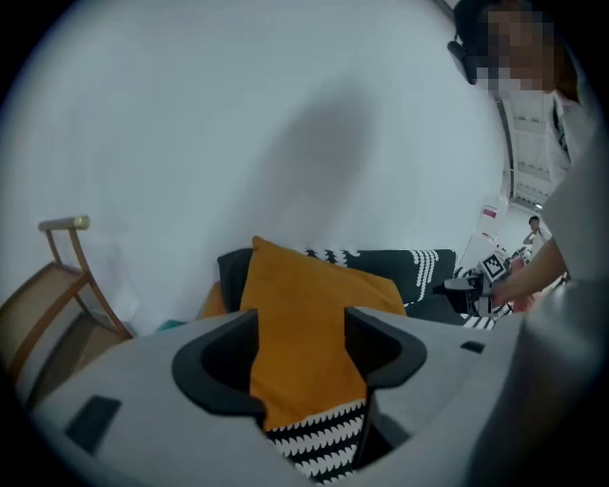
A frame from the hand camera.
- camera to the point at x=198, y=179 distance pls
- That's 288 millimeters.
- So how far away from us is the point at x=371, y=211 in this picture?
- It's roughly 474 millimeters from the lens.
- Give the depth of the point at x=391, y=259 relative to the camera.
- The depth is 545 millimeters.
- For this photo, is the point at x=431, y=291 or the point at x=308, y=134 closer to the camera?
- That's the point at x=308, y=134.
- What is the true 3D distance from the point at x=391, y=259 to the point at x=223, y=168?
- Estimated: 665 millimeters.
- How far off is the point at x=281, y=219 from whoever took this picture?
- Estimated at 395 millimeters.
